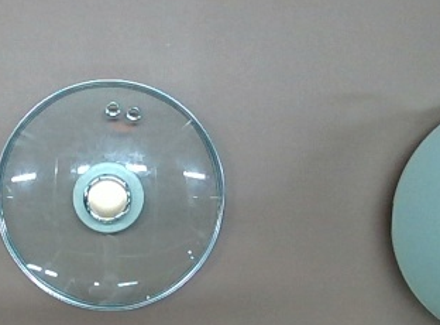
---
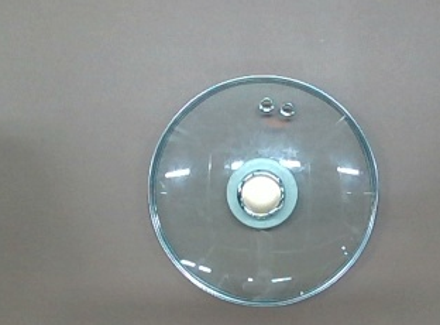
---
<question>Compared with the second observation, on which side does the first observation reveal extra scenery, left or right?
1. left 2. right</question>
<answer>2</answer>
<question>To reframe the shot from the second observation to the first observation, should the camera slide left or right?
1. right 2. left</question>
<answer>1</answer>
